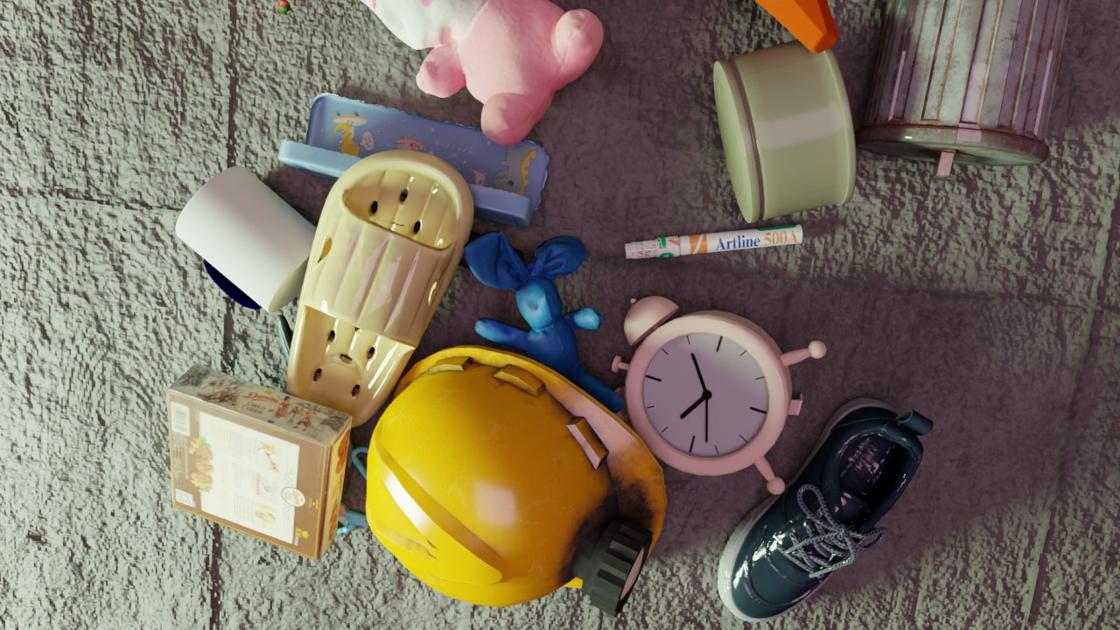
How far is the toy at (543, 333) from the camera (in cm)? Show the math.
Opposite edges: (569, 236), (613, 412)
Physical size parallel to the image plane: about 14.8 cm
Apparent size = sqrt((613 - 569)^2 + (412 - 236)^2) = 181 px
Focal length: about 800 px
Distance = focal length * physical size / apparent size = 800 * 14.8 / 181 = 65.4 cm
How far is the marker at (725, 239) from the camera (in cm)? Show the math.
Opposite edges: (624, 251), (803, 233)
Physical size parallel to the image plane: about 15.1 cm
Apparent size = sqrt((803 - 624)^2 + (251 - 233)^2) = 180 px
Distance = focal length * physical size / apparent size = 800 * 15.1 / 180 = 67.1 cm
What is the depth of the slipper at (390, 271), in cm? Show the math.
Opposite edges: (427, 154), (319, 404)
Physical size parallel to the image plane: about 21.3 cm
Apparent size = sqrt((427 - 319)^2 + (404 - 154)^2) = 272 px
Distance = focal length * physical size / apparent size = 800 * 21.3 / 272 = 62.6 cm
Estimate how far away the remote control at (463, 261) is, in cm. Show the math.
Opposite edges: (370, 210), (523, 256)
Physical size parallel to the image plane: about 13.2 cm
Apparent size = sqrt((523 - 370)^2 + (256 - 210)^2) = 160 px
Distance = focal length * physical size / apparent size = 800 * 13.2 / 160 = 66.0 cm
